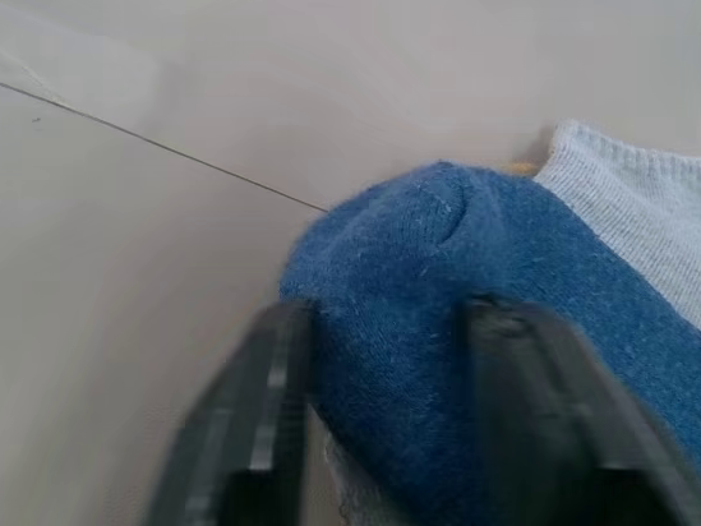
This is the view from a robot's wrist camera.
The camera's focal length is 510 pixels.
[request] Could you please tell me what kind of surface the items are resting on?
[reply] A smooth, pale surface
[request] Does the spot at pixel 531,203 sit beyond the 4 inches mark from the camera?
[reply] yes
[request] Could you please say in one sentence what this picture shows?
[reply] A close-up view shows two dark gripper fingers around a piece of blue knitted fabric, with light grey knitted fabric beside it on a pale, smooth surface.
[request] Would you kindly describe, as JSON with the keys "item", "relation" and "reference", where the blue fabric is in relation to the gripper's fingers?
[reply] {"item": "blue fabric", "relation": "between", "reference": "gripper fingers"}
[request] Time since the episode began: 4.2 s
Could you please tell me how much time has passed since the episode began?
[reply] 4.2 seconds
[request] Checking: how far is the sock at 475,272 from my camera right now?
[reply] 4.0 inches
